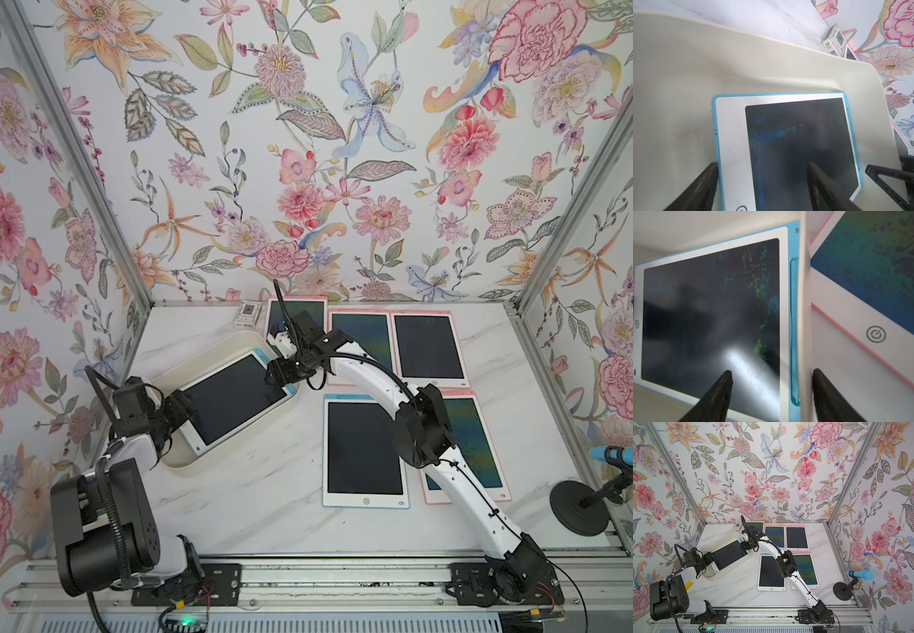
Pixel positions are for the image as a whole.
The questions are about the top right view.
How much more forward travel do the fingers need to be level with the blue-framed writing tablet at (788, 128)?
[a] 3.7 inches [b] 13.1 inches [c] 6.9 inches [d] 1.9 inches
[d] 1.9 inches
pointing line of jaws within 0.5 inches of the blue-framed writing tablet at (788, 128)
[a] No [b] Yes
[a] No
